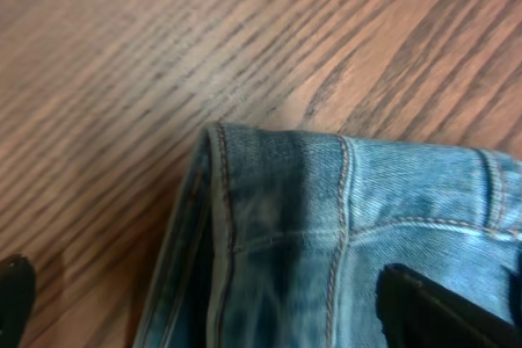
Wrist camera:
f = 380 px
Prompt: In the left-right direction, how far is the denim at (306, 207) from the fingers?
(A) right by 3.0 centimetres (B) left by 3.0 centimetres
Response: A

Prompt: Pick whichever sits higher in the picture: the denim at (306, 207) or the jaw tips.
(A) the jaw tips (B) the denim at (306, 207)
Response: B

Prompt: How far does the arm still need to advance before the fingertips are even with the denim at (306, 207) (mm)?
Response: 20 millimetres.

